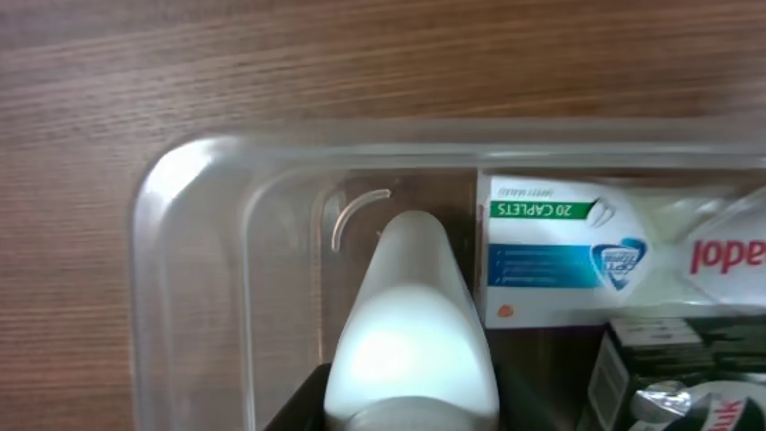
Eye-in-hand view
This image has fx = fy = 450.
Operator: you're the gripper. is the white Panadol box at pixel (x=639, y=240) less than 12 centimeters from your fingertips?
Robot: Yes.
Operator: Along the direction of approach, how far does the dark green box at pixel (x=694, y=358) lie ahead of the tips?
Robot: Around 1.4 inches.
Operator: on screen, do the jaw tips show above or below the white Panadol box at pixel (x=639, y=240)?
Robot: Below.
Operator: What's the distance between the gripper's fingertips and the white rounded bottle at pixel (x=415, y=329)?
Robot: Around 0.8 inches.
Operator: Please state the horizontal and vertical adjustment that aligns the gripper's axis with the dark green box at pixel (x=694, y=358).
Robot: 3.4 inches to the right, 1.0 inches down.
